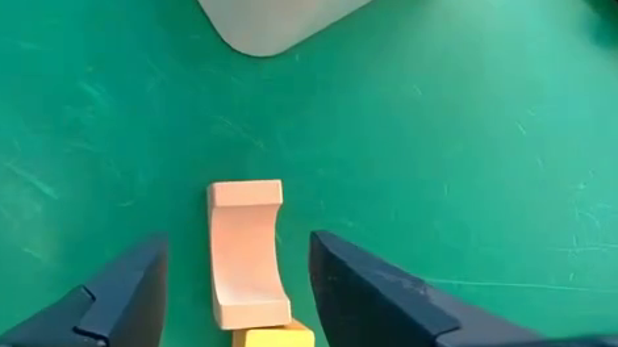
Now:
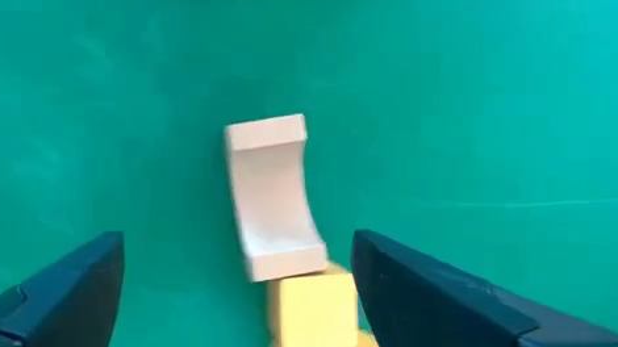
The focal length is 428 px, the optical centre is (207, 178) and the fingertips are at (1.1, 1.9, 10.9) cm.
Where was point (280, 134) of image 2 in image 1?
[259, 196]
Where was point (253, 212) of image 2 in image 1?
[227, 266]
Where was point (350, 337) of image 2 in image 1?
out of view
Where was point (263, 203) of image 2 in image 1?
[237, 259]
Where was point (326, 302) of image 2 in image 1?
out of view
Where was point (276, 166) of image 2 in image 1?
[253, 226]
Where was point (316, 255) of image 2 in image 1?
[281, 310]
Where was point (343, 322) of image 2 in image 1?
out of view
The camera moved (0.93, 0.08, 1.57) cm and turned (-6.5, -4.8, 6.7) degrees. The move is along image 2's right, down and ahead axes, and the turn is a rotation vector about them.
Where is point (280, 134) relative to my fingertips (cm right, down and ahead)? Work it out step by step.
Match in image 1: (259, 196)
Lens distortion: small
Without the rotation = (259, 196) rotated by (6.5, 4.8, -6.7) degrees = (295, 139)
Shift in x = 295 - 280 = 15 px
Pixels from centre = 295 - 207 = 88 px
Depth = (focal length * move right - pixels from centre * move ahead) / shift = (428 * 0.93 - 88 * 1.57) / 15 = (398.04 - 138.16) / 15 = 259.88 / 15 = 17.3 cm
Right of the camera = (x - centre x) * depth / focal length = (280 - 207) * 17.3 / 428 = 3.0 cm
Down from the camera = (y - centre y) * depth / focal length = (134 - 178) * 17.3 / 428 = -1.8 cm
From the fingertips = (right, down, depth) - fingertips = (3.0, -1.8, 17.3) - (1.1, 1.9, 10.9) = (1.9, -3.7, 6.4) cm
Would the fingertips close on that exact spot? no
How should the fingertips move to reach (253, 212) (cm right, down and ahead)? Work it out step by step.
Match in image 1: (227, 266)
Lens distortion: small
Without the rotation = (227, 266) rotated by (6.5, 4.8, -6.7) degrees = (270, 212)
Shift in x = 270 - 253 = 17 px
Pixels from centre = 270 - 207 = 63 px
Depth = (focal length * move right - pixels from centre * move ahead) / shift = (428 * 0.93 - 63 * 1.57) / 17 = (398.04 - 98.91) / 17 = 299.13 / 17 = 17.6 cm
Right of the camera = (x - centre x) * depth / focal length = (253 - 207) * 17.6 / 428 = 1.9 cm
Down from the camera = (y - centre y) * depth / focal length = (212 - 178) * 17.6 / 428 = 1.4 cm
From the fingertips = (right, down, depth) - fingertips = (1.9, 1.4, 17.6) - (1.1, 1.9, 10.9) = (0.8, -0.5, 6.7) cm
Would the fingertips close on that exact spot? no
